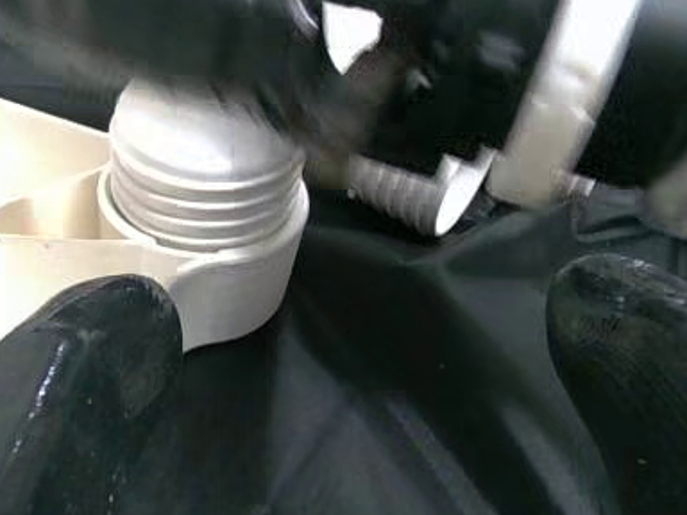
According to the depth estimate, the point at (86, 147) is 7.6 inches from the camera.
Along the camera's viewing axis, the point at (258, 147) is 5.9 inches out.
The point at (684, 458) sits 2.8 inches from the camera.
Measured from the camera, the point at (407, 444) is 6.7 inches away.
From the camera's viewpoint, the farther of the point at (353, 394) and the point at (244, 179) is the point at (353, 394).
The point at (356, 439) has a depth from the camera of 6.6 inches.
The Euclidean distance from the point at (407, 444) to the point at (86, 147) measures 4.5 inches.
